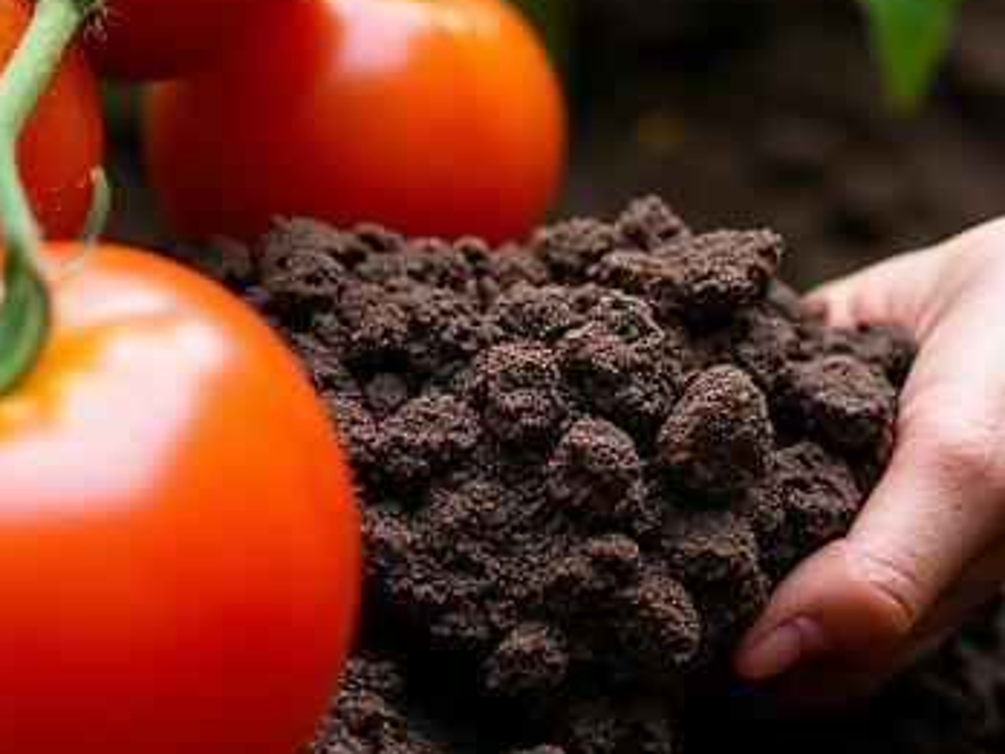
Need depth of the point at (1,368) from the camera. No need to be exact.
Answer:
around 53 centimeters
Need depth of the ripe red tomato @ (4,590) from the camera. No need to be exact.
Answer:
around 52 centimeters
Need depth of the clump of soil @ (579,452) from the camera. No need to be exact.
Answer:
around 61 centimeters
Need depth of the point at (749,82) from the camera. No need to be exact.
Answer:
around 93 centimeters
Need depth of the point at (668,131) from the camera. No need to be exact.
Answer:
around 91 centimeters
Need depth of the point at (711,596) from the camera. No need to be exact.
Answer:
around 62 centimeters
